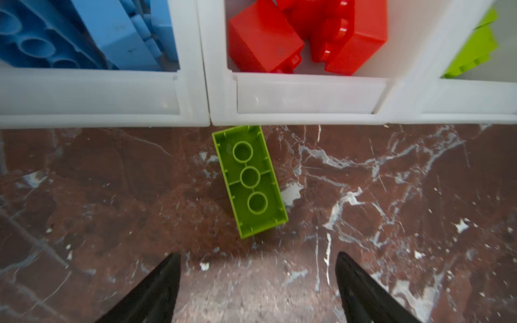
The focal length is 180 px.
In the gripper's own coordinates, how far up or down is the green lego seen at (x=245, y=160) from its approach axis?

Up by 35mm.

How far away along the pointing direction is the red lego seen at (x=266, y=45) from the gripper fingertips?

Roughly 67mm.

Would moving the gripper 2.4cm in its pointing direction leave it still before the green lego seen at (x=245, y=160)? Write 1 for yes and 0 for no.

1

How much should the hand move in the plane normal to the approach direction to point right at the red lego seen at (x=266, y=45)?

Right by 7mm, up by 97mm.

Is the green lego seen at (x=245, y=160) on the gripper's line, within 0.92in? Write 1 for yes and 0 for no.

0

